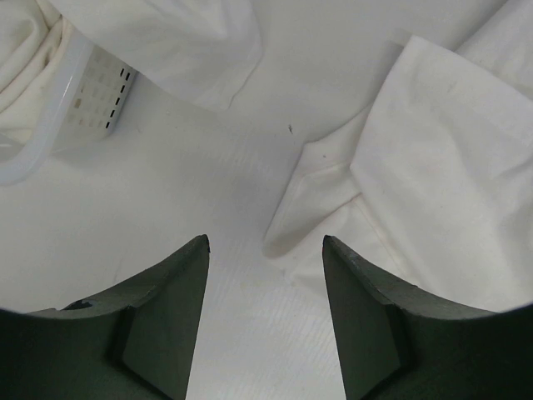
[request] With the gripper held fixed, is a leftward move what the fabric at (34,31) needs to line up with it? Write 1 for yes and 0 for no.
[reply] 0
[request] Quick question: the cloth at (196,47) or the basket at (89,87), which is farther from the gripper's fingertips?
[reply] basket
